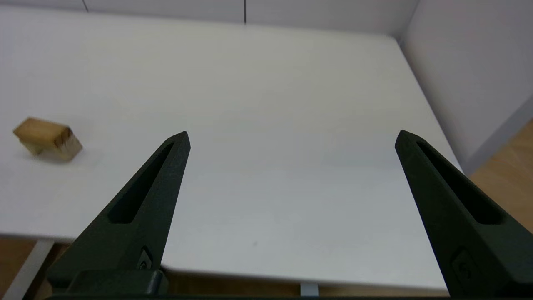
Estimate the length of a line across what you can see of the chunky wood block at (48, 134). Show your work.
Actual span ~ 3.9 cm
Endpoints: (45, 150), (51, 122)
Span in the image = sqrt((51 - 45)**2 + (150 - 122)**2) = 29 px
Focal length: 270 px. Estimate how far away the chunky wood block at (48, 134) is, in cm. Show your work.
Depth = focal length * actual span / span in the image = 270 * 3.9 / 29 = 36.3 cm
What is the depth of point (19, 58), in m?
0.528
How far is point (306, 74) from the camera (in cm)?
54.2
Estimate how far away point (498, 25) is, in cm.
37.3
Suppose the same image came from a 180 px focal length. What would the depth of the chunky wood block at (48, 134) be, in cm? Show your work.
Depth = focal length * actual span / span in the image = 180 * 3.9 / 29 = 24.2 cm
